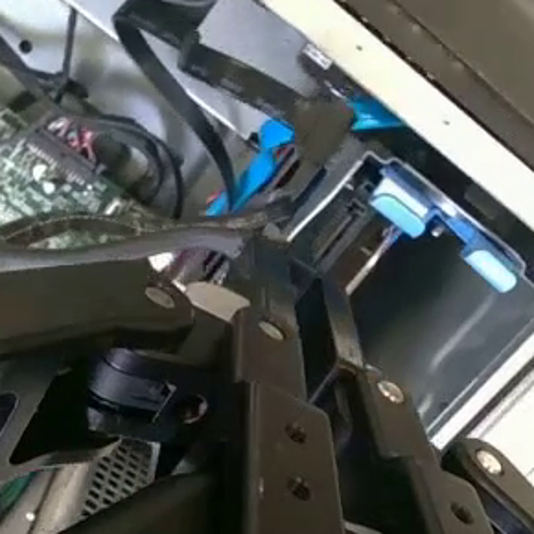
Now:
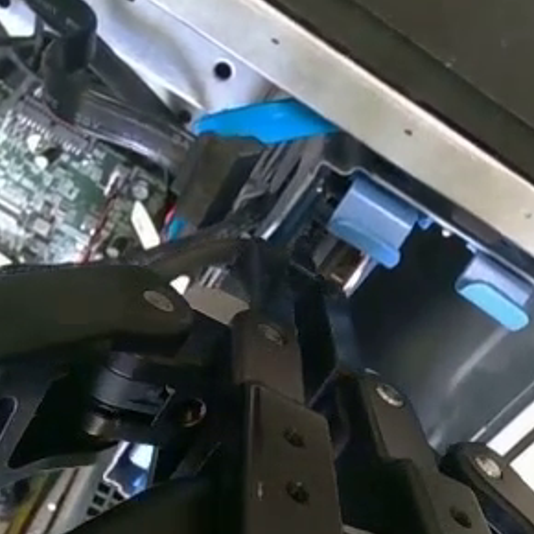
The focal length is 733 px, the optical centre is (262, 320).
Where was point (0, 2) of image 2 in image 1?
[23, 49]
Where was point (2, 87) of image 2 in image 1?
[17, 120]
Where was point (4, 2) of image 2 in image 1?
[26, 49]
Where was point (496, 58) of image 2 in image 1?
[510, 73]
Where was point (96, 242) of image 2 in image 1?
hidden
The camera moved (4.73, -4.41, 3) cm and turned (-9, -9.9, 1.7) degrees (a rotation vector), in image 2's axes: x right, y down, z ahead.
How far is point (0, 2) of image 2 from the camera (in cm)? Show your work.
Match in image 1: (23, 49)
Lens distortion: small
Corrected for the turn = (23, 49) rotated by (9, 9.9, -1.7) degrees = (135, -70)
Shift in x = 135 - 0 = 135 px
Pixels from centre = 135 - 262 = -127 px
Depth = (focal length · move right - pixels from centre · move ahead) / shift = (733 · 4.73 - (-127) · 3) / 135 = (3467.09 - (-381)) / 135 = 3848.09 / 135 = 28.5 cm
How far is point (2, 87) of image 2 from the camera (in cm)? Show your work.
Match in image 1: (17, 120)
Lens distortion: small
Corrected for the turn = (17, 120) rotated by (9, 9.9, -1.7) degrees = (135, 7)
Shift in x = 135 - 2 = 133 px
Pixels from centre = 135 - 262 = -127 px
Depth = (focal length · move right - pixels from centre · move ahead) / shift = (733 · 4.73 - (-127) · 3) / 133 = (3467.09 - (-381)) / 133 = 3848.09 / 133 = 28.9 cm
